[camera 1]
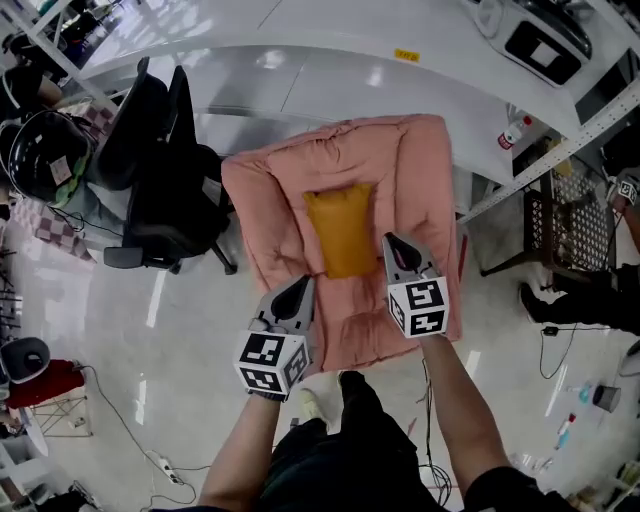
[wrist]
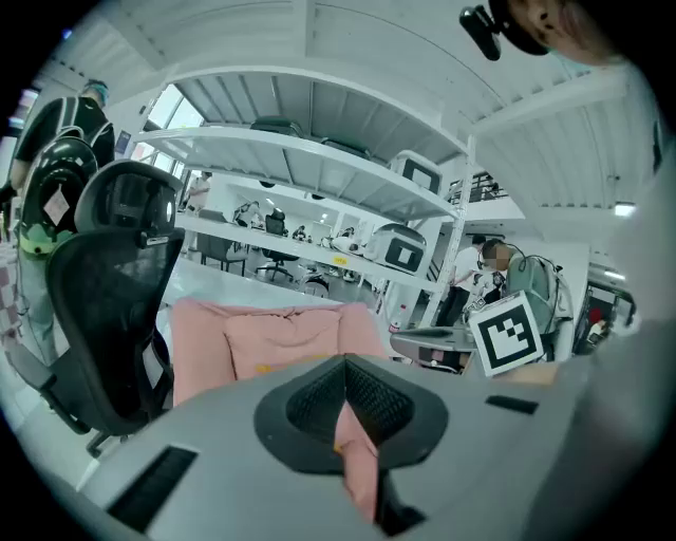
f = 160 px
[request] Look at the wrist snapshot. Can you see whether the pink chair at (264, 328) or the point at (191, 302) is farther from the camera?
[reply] pink chair at (264, 328)
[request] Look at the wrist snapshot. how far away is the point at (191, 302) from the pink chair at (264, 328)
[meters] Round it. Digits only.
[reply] 0.19
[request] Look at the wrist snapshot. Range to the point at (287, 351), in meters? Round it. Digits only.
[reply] 0.41
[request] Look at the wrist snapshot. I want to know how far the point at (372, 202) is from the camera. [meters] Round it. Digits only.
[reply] 1.07
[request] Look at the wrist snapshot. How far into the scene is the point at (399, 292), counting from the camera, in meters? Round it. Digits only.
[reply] 1.27
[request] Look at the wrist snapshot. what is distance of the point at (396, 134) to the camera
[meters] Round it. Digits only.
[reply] 0.78
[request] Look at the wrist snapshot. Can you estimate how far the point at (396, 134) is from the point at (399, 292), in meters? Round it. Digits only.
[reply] 1.14
